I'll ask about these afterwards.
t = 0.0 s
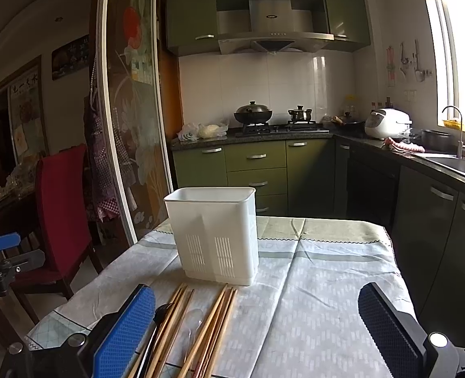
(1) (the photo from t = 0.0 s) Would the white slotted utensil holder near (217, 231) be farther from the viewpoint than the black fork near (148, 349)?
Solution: Yes.
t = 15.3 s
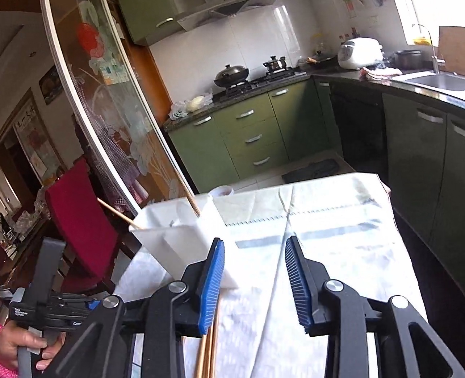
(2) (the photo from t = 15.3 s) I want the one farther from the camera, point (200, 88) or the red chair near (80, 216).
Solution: Point (200, 88) sits farther back.
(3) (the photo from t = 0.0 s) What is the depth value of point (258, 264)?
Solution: 43.9 centimetres or so.
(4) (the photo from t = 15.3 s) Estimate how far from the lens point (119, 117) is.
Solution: Somewhere near 116.3 centimetres.
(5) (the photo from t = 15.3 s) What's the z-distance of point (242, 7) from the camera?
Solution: Roughly 152.2 centimetres from the viewpoint.
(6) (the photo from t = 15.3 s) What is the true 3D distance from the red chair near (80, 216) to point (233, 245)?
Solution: Best guess: 105.7 centimetres.
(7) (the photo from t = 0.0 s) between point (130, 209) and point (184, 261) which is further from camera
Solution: Probably point (130, 209).
